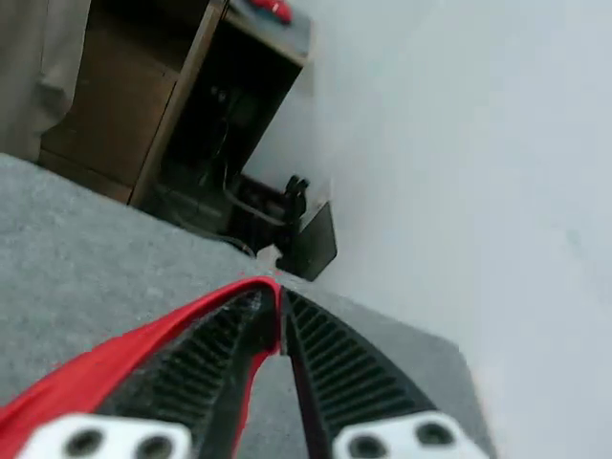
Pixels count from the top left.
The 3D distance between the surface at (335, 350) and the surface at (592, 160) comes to 644 mm.
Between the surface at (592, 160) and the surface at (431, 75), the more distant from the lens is the surface at (431, 75).
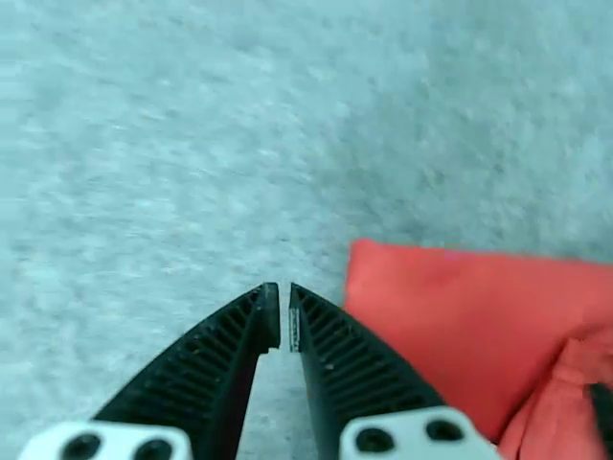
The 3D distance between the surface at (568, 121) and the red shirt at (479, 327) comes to 106 mm.
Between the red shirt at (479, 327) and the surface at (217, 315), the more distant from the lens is the red shirt at (479, 327).
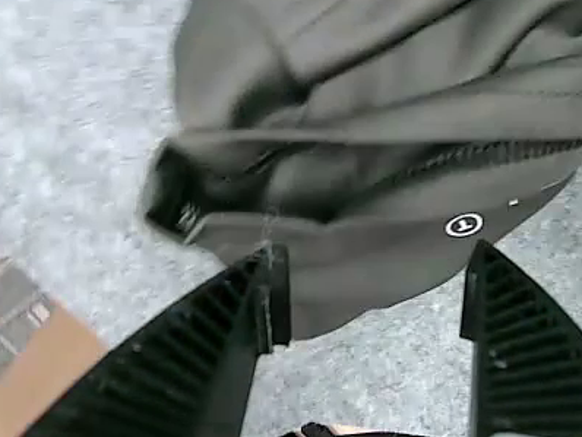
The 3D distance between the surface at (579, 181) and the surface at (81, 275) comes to 187 mm.
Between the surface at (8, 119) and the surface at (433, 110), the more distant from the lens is the surface at (8, 119).
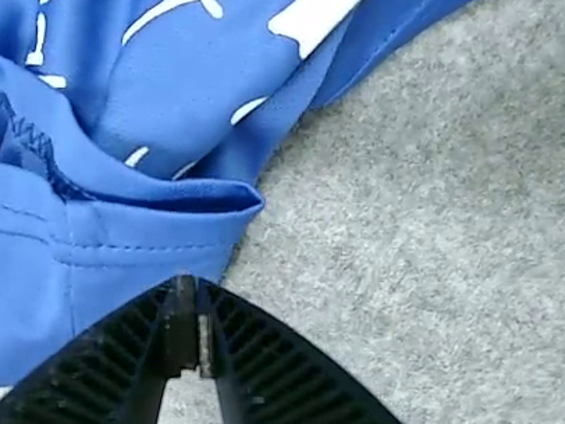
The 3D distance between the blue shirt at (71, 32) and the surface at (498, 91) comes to 122 mm.
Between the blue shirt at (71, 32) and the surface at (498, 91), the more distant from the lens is the surface at (498, 91).
